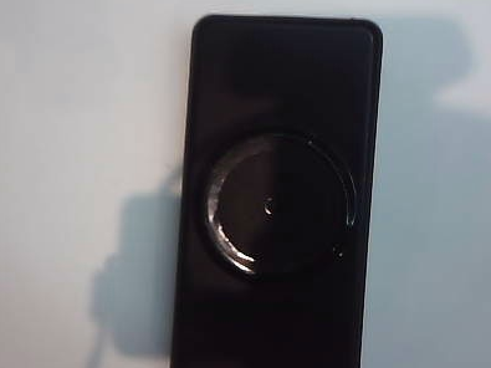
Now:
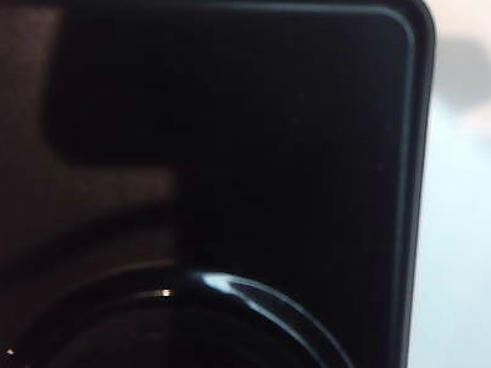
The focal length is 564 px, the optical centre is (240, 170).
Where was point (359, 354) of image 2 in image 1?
moved
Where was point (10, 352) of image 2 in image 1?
moved
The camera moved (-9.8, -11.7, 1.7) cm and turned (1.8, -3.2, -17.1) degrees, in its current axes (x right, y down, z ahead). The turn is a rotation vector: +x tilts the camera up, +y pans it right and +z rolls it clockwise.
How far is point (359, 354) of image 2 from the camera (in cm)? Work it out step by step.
Same point in image 1: it moved, so can't triangulate
Depth by eye ~ 8.2 cm
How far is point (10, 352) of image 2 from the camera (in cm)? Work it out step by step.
Same point in image 1: it moved, so can't triangulate
Depth by eye ~ 8.4 cm
